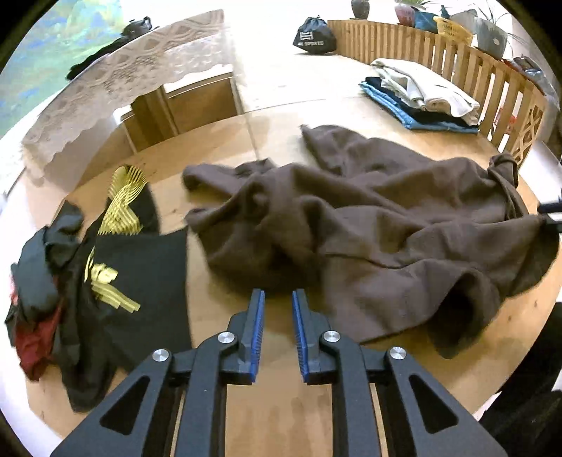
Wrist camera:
Input: Which has the larger depth value, pixel (442, 171) or pixel (319, 77)?
Output: pixel (319, 77)
Input: I need to know if pixel (313, 287) is closer than 12 in to the camera. Write 1 for yes and 0 for no.
Output: 1
Input: how far away is pixel (319, 77) from pixel (168, 313)
(in inches)
Output: 29.7
Input: Is it pixel (168, 313) or pixel (315, 359) that's closer to the camera?
Output: pixel (315, 359)
Input: Tell me how far into the scene pixel (150, 228) sits, measured from the camera. (in inches)
Output: 10.2
Input: What's the spatial distance between pixel (315, 359) and pixel (150, 228) in inches?
Output: 10.8
Input: how far away is pixel (366, 165) from the camera in this shot
(in inches)
Output: 10.8
